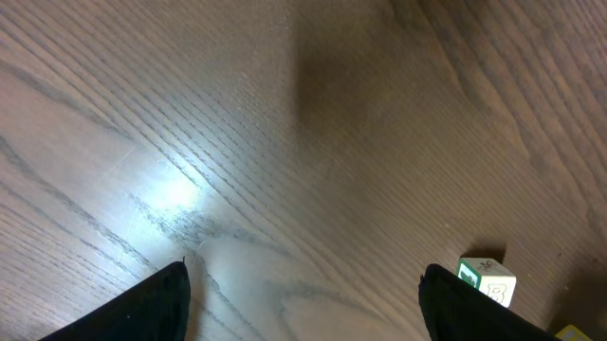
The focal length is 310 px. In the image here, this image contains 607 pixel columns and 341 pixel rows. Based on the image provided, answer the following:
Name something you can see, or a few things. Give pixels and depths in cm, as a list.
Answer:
- green-pictured block [488,280]: 23.6 cm

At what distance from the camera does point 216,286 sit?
0.246m

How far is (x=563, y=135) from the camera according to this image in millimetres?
247

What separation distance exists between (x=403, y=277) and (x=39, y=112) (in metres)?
0.297

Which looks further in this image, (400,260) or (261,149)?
(400,260)

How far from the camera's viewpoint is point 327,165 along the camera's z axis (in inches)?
9.12

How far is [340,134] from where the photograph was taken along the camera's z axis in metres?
0.227

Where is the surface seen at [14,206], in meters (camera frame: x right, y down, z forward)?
(-0.205, 0.025, 0.215)

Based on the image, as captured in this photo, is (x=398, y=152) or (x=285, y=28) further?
(x=398, y=152)

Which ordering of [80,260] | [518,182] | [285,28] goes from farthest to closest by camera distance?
1. [518,182]
2. [80,260]
3. [285,28]

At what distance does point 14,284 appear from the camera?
22.9 centimetres

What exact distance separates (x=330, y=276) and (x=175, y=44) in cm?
20.7

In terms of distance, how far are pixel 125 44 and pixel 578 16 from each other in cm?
31.9

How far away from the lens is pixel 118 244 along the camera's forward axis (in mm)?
229

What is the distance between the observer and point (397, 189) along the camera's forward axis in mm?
242

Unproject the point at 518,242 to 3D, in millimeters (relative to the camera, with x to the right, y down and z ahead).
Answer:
(186, 63, 267)

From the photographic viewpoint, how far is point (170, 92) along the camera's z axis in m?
0.207

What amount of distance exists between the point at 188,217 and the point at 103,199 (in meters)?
0.060
